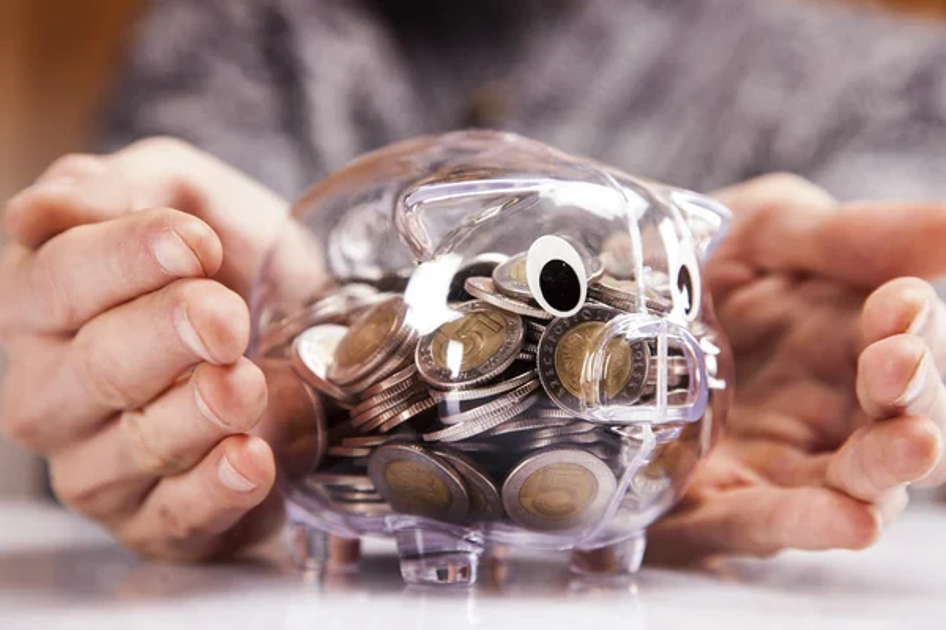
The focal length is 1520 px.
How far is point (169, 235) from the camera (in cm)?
31.6
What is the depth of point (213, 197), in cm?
43.5
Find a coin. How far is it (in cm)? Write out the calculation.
Position in the image: (480, 422)
Edge pixels: (428, 441), (538, 397)
Size in pixels = √((538 − 428)² + (441 − 397)²) = 118 px
True size ≈ 2.4 cm
Depth = focal length × true size ÷ size in pixels = 1520 × 2.4 ÷ 118 = 30.9 cm
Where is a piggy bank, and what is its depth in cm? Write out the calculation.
Position in the image: (487, 353)
Edge pixels: (270, 396), (710, 315)
Size in pixels = √((710 − 270)² + (396 − 315)²) = 447 px
True size ≈ 9.7 cm
Depth = focal length × true size ÷ size in pixels = 1520 × 9.7 ÷ 447 = 33.0 cm
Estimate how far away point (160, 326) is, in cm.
32.2
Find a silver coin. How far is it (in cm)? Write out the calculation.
Position in the image: (558, 490)
Edge pixels: (503, 498), (615, 482)
Size in pixels = √((615 − 503)² + (498 − 482)²) = 113 px
True size ≈ 2.4 cm
Depth = focal length × true size ÷ size in pixels = 1520 × 2.4 ÷ 113 = 32.3 cm
